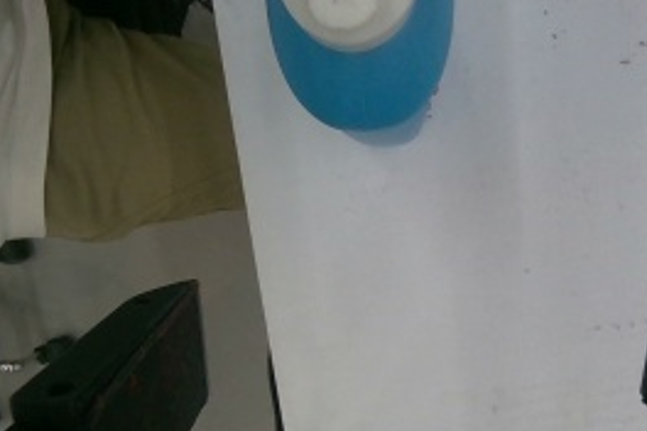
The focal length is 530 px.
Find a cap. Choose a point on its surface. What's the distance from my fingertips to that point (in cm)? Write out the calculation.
Where the fingertips would meet: at (416, 306), depth ≈ 11.2 cm
Cap: at (359, 33), depth ≈ 11.5 cm
Forward = object depth − fingertip depth = 11.5 − 11.2 = 0.3 cm
Right of the fingertips ≈ -1.2 cm
Down from the fingertips ≈ -5.9 cm
Distance = √(forward² + right² + down²) = √(0.3² + (-1.2)² + (-5.9)²) = 6.0 cm
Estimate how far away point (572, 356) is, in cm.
33.0
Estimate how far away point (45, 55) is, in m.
0.403
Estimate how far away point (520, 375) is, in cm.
33.5
